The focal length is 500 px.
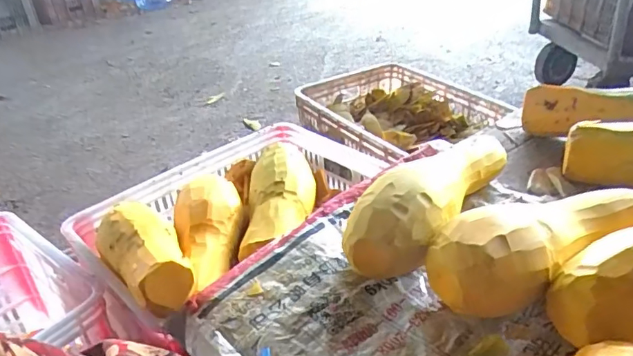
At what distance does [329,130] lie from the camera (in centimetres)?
111.0

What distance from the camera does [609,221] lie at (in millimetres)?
600

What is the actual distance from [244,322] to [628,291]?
392 millimetres

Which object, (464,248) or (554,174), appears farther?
(554,174)

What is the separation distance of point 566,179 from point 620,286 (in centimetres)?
34.7

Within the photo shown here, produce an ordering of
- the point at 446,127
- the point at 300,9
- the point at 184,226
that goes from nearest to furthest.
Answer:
the point at 184,226 < the point at 446,127 < the point at 300,9

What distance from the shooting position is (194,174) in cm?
92.4

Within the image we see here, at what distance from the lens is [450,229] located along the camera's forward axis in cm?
53.7

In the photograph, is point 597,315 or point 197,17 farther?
point 197,17

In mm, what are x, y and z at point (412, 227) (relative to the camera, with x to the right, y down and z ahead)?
(108, 56, 561)

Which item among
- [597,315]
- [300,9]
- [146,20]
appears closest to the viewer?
[597,315]

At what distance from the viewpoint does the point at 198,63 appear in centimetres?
201.1

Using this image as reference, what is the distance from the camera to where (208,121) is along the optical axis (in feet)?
5.54

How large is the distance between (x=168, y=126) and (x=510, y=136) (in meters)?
1.10

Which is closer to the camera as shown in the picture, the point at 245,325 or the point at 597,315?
the point at 597,315

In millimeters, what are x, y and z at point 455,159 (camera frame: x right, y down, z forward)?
(197, -27, 706)

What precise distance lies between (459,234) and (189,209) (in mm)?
457

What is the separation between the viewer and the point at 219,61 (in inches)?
75.98

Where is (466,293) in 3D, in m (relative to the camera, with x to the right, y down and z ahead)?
(0.153, 0.118, 0.511)

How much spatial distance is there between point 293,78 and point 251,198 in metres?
1.09

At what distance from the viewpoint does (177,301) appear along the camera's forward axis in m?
0.62

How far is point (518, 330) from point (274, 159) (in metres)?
0.51

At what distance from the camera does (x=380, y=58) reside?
6.528 ft
